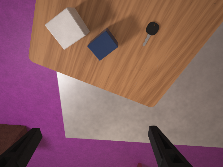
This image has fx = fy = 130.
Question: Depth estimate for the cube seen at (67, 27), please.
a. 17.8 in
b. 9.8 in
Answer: b

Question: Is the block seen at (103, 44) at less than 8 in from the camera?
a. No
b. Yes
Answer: a

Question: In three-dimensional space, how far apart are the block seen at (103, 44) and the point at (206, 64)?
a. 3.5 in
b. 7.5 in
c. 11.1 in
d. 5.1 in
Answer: c

